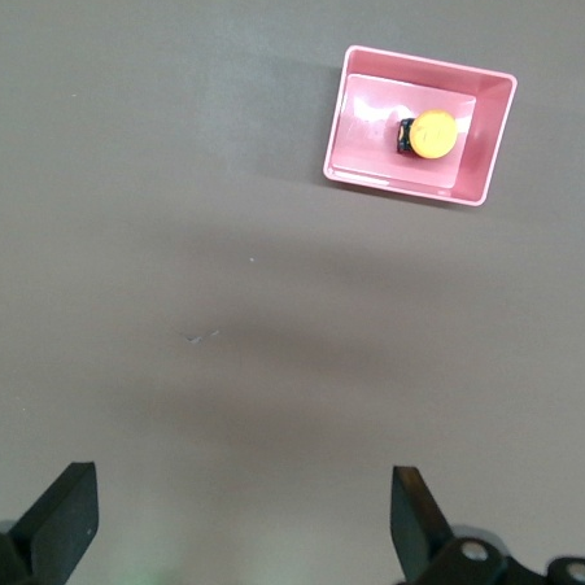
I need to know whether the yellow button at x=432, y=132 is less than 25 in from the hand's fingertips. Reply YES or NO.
YES
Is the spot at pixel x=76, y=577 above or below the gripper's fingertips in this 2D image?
below
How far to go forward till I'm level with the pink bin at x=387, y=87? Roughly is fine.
0.34 m
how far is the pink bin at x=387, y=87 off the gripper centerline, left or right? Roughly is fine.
right: 0.11 m
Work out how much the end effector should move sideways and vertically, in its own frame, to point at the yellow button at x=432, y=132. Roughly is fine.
right: 0.14 m; up: 0.16 m
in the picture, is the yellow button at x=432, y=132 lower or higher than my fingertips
higher
